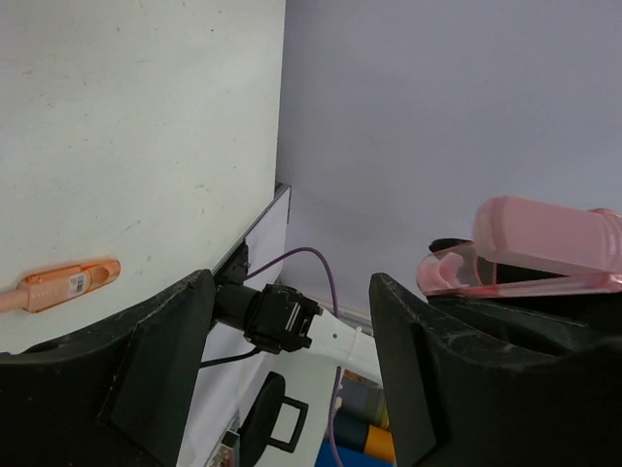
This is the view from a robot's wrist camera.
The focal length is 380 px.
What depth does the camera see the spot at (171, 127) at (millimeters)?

About 358 millimeters from the camera.

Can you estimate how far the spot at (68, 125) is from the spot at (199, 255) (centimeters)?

Somewhere around 25.4 centimeters.

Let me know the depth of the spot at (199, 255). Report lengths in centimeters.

It's about 48.6 centimeters away.

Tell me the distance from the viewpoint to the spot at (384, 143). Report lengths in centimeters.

It's roughly 64.3 centimeters from the lens.

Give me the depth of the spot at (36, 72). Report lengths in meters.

It's about 0.222 meters away.

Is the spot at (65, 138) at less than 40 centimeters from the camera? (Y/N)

Y

